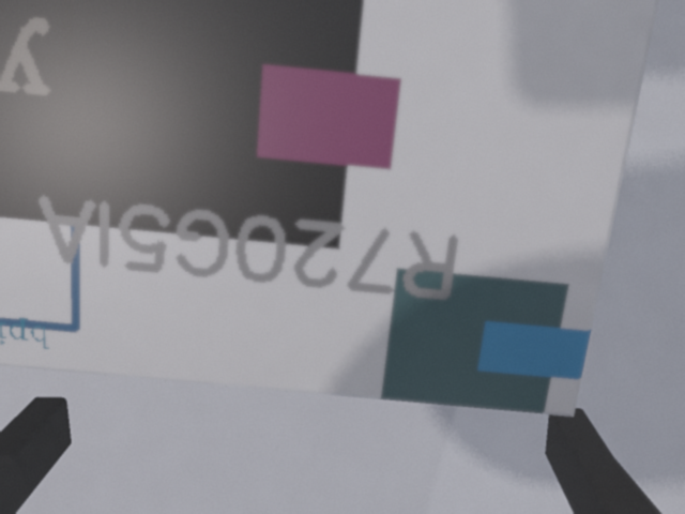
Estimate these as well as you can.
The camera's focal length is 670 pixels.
### What is the depth value of point (431, 361) in mm?
I'd say 94 millimetres.

### What is the depth value of point (3, 329) in mm?
I'd say 93 millimetres.

### What is the depth value of point (617, 146) in mm?
I'd say 86 millimetres.

### What is the depth value of point (621, 353) in mm?
I'd say 156 millimetres.

### What is the depth value of point (472, 410) in mm?
I'd say 160 millimetres.

### What is the depth value of point (295, 416) in mm?
I'd say 160 millimetres.

### distance camera point (512, 504)
[mm]
The depth is 166 millimetres.

